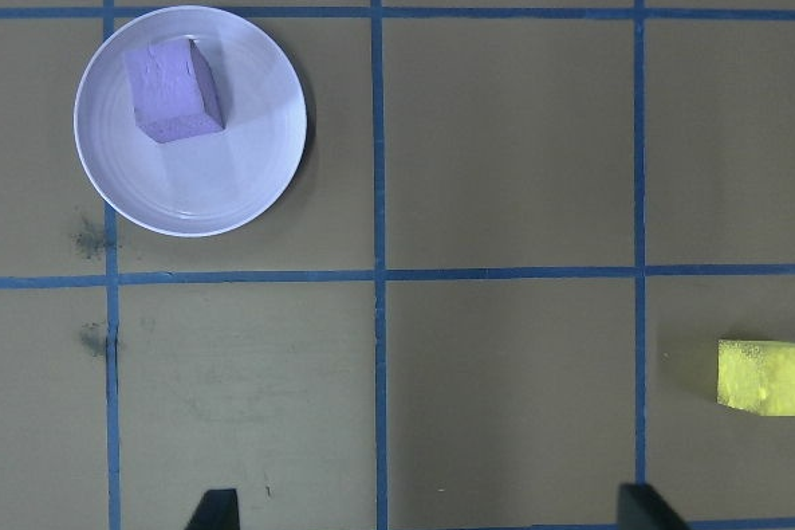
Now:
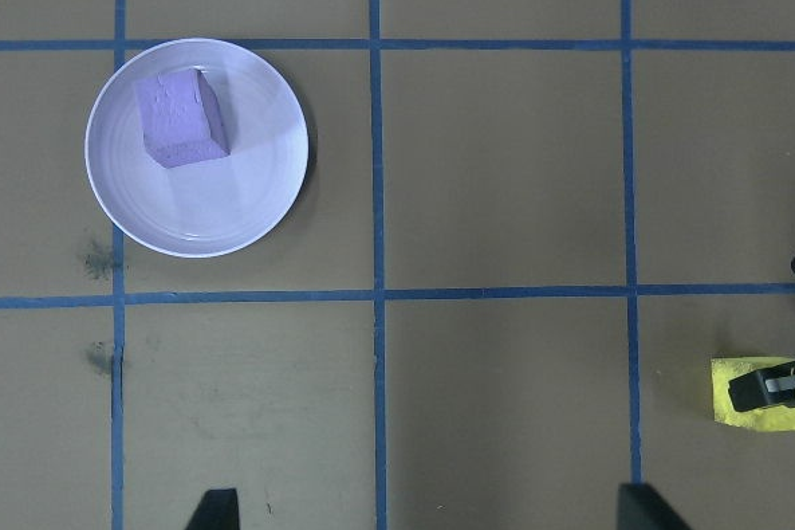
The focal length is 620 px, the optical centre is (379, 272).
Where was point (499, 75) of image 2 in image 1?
[506, 46]
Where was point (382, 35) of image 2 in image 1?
[384, 3]
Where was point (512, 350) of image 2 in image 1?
[516, 332]
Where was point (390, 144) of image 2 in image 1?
[392, 118]
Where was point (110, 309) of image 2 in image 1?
[104, 289]
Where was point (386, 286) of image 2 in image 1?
[387, 266]
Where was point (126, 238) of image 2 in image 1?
[119, 216]
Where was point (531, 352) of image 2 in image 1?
[536, 334]
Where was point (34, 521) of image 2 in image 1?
[30, 503]
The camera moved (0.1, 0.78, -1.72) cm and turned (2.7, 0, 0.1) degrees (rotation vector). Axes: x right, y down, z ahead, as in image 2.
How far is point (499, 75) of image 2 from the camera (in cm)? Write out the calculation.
In image 1: (506, 46)
Lens distortion: small
Without the rotation = (506, 46) rotated by (-2.7, 0, -0.1) degrees = (504, 78)
Disparity in x = 504 - 499 = 5 px, too small to triangulate
Depth ~ 59.6 cm
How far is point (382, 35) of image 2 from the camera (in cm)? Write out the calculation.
In image 1: (384, 3)
Lens distortion: small
Without the rotation = (384, 3) rotated by (-2.7, 0, -0.1) degrees = (383, 37)
Disparity in y = 37 - 35 = 2 px, too small to triangulate
Depth ~ 59.4 cm
